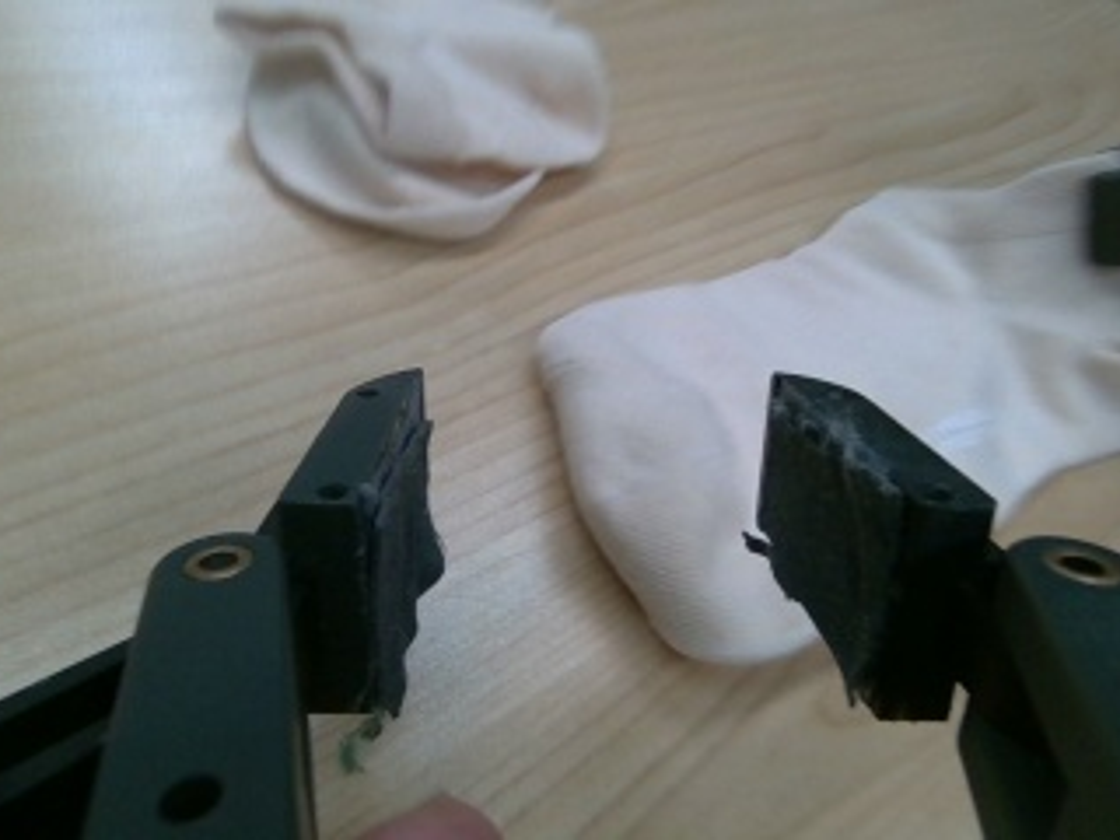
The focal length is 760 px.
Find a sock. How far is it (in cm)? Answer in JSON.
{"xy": [425, 99], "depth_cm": 16.5}
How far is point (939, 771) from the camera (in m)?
0.126
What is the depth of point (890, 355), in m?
0.181
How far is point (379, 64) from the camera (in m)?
0.167
